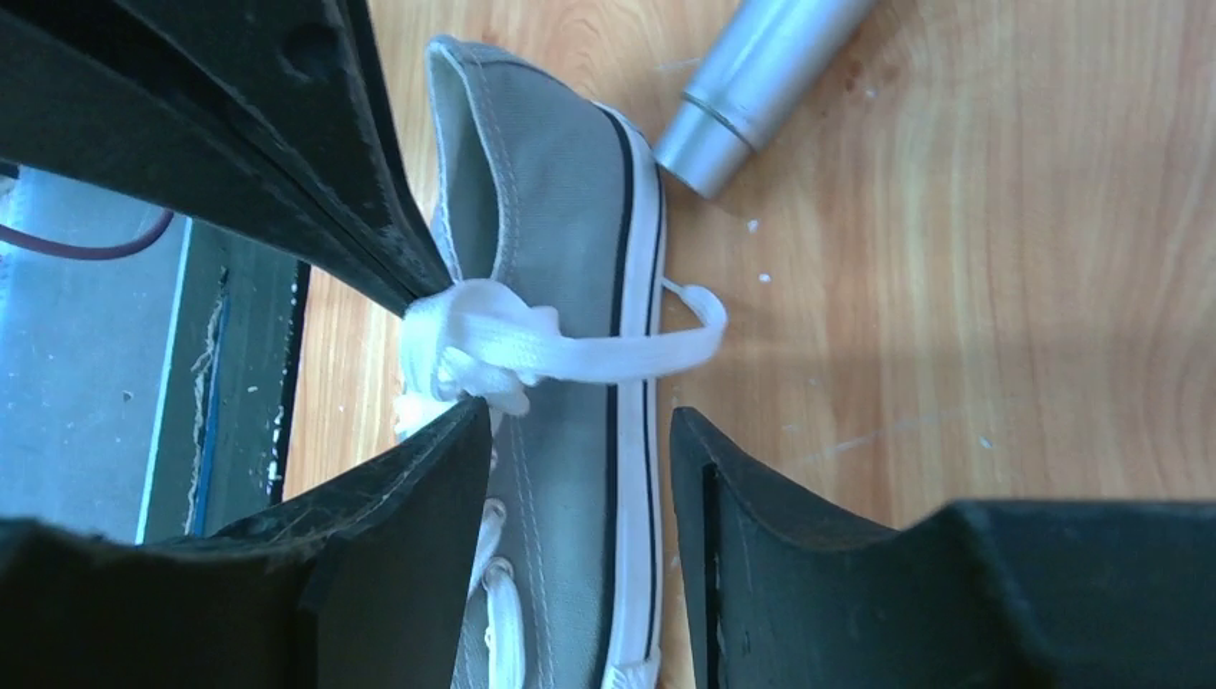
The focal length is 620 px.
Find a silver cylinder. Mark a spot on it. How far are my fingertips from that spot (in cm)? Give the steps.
Where the fingertips would meet: pixel (577, 415), depth ≈ 14.9 cm
Silver cylinder: pixel (783, 36), depth ≈ 17.5 cm
Forward = object depth − fingertip depth = 17.5 − 14.9 = 2.6 cm
Right of the fingertips ≈ 5.8 cm
Down from the fingertips ≈ -10.5 cm
Distance = √(forward² + right² + down²) = √(2.6² + 5.8² + (-10.5)²) = 12.3 cm
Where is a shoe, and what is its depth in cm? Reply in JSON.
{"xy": [551, 221], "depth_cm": 18.4}
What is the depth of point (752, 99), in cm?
17.8
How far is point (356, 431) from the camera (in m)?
0.279
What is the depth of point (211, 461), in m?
0.338
